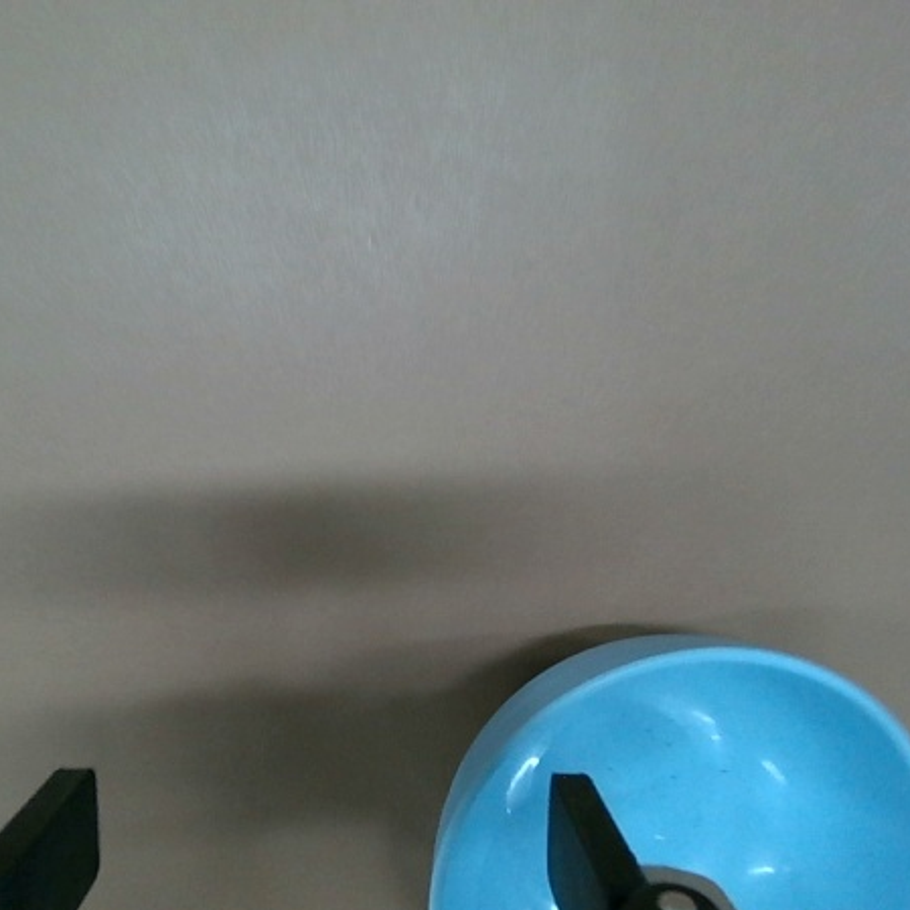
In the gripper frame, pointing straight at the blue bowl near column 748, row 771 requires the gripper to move down.
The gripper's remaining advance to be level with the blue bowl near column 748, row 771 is 66 mm.
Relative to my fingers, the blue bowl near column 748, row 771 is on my right.
